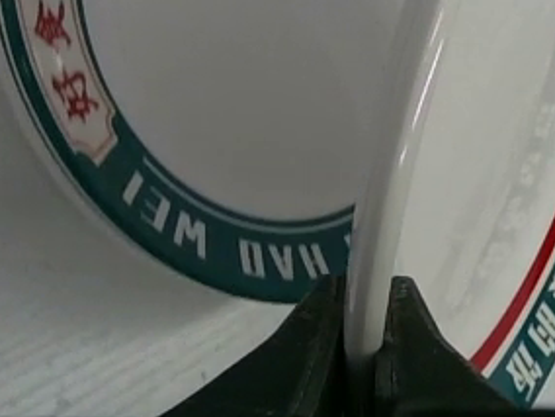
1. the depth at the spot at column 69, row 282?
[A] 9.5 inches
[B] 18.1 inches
[A] 9.5 inches
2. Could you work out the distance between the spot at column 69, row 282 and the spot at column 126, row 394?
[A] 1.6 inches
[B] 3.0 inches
[A] 1.6 inches
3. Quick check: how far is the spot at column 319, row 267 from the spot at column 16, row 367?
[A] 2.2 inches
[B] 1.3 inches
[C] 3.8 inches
[C] 3.8 inches
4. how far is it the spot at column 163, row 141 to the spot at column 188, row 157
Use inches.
0.4 inches
